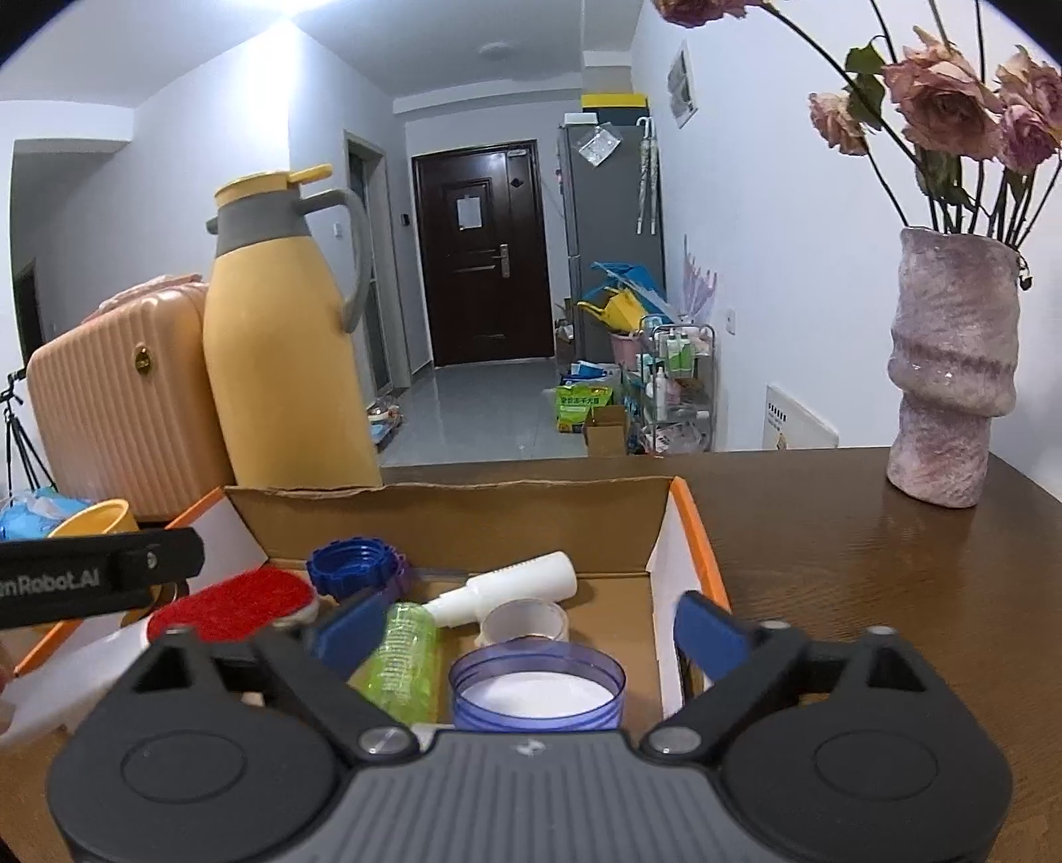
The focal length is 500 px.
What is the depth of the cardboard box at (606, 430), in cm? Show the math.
Real size ~ 18.3 cm
Endpoints: (583, 430), (628, 430)
Size in the image = 628 - 583 = 45 px
Depth = focal length * real size / size in the image = 500 * 18.3 / 45 = 203.3 cm
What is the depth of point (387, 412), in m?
3.18
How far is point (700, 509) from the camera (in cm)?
38.0
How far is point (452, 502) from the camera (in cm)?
30.2
